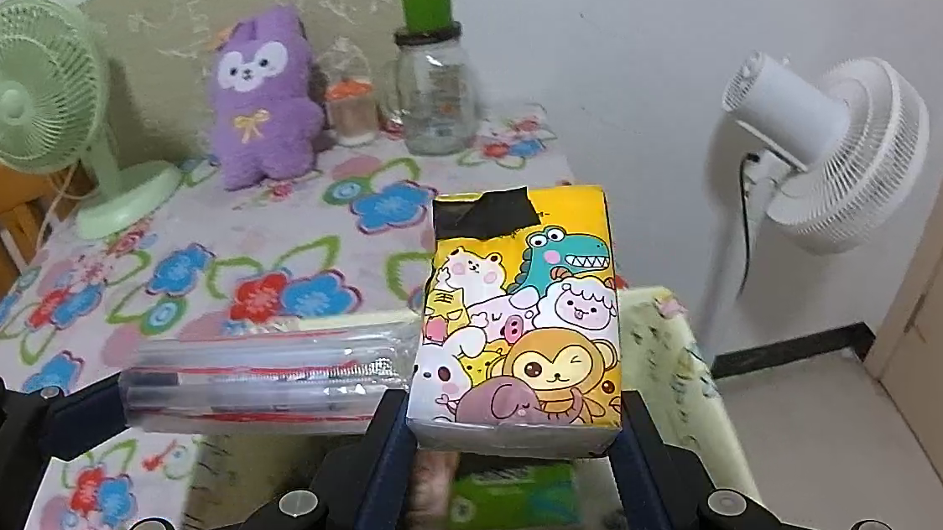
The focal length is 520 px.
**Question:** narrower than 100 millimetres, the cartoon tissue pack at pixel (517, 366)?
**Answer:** yes

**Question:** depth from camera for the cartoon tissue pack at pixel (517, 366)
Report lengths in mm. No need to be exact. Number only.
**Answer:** 114

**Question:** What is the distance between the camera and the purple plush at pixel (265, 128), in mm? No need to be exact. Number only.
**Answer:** 510

